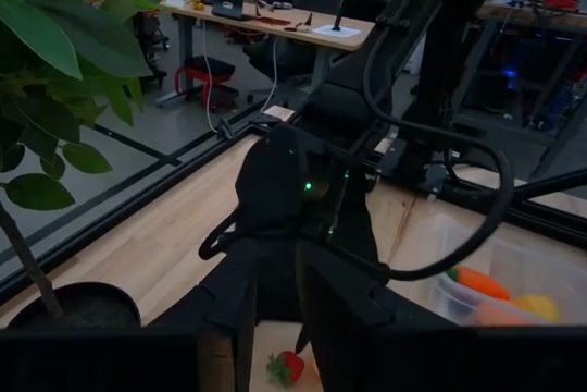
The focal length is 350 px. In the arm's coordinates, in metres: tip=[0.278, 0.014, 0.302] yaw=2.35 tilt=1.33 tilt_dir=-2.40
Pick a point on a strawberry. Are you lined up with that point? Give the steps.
Strawberry: pixel (285, 365)
Going straight down, the gripper lands: below the picture
Offset right in the picture ≈ 0.073 m
Offset up in the picture ≈ 0.143 m
Picture right, in the arm's axes = (cos(yaw), sin(yaw)) = (cos(2.35), sin(2.35)) = (-0.703, 0.711)
Picture up, in the arm's axes = (-sin(yaw), cos(yaw)) = (-0.711, -0.703)
Move = offset right × picture right + offset up × picture up = 0.073 × (-0.703, 0.711) + 0.143 × (-0.711, -0.703) = (-0.153, -0.049) m
Goal = tip + move = (0.278, 0.014) + (-0.153, -0.049) = (0.125, -0.035) m
Distance to move = √((-0.153)² + (-0.049)²) = 0.161 m
Lined up (within 0.02 m)? 0.161 ≥ 0.02, so no
